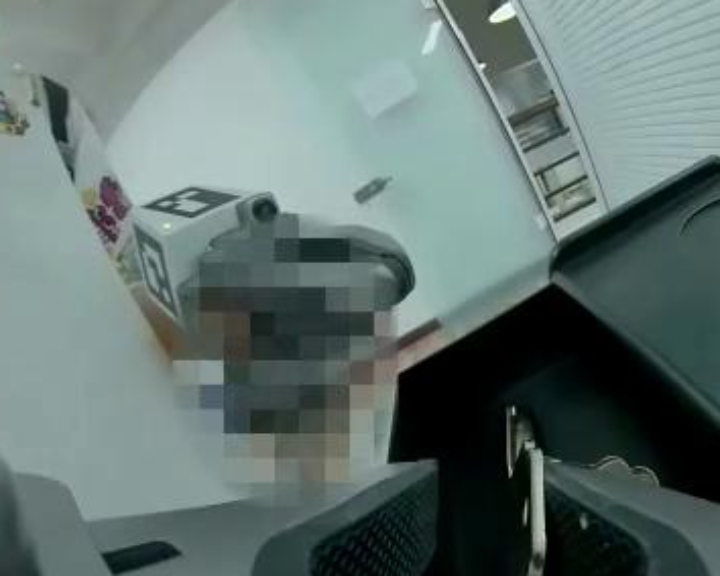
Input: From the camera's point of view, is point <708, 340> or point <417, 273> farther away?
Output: Seen from the camera, of point <417, 273> and point <708, 340> the further one is point <417, 273>.
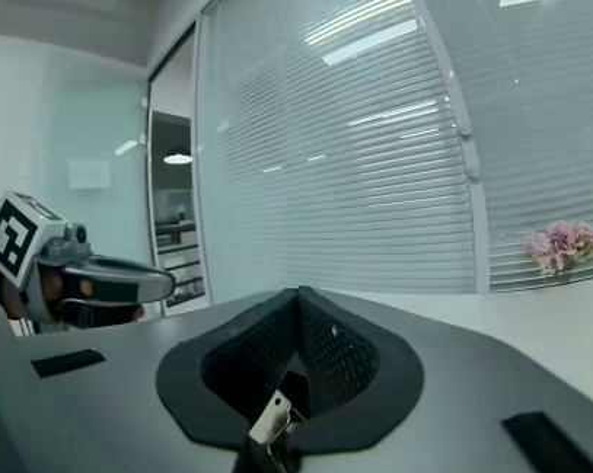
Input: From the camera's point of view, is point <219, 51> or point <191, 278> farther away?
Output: Seen from the camera, of point <191, 278> and point <219, 51> the further one is point <191, 278>.
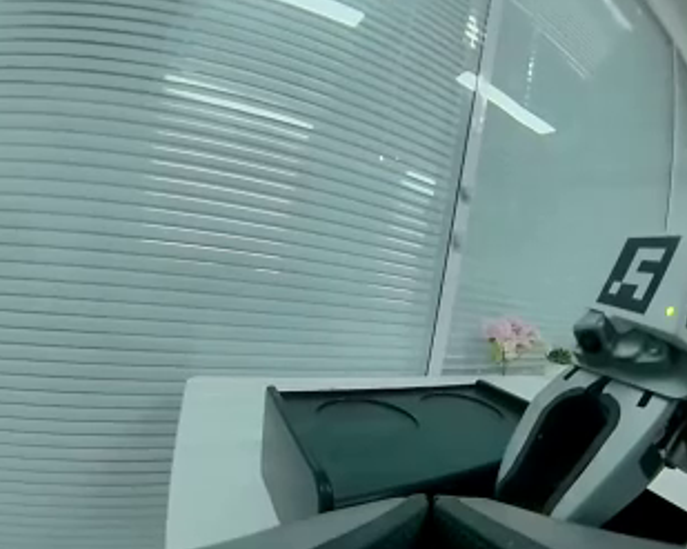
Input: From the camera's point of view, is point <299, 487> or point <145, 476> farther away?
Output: Seen from the camera, of point <145, 476> and point <299, 487> the further one is point <145, 476>.
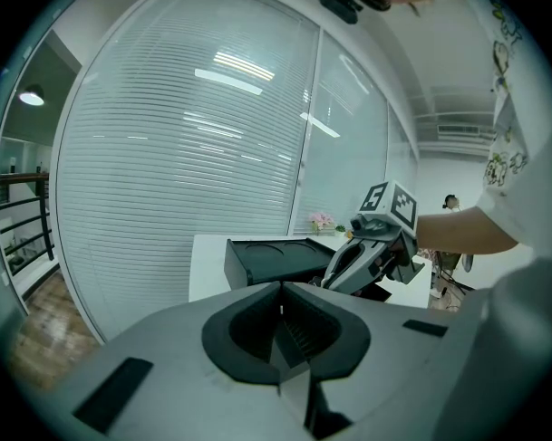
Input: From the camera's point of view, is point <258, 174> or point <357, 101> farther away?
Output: Seen from the camera, of point <357, 101> and point <258, 174> the further one is point <357, 101>.
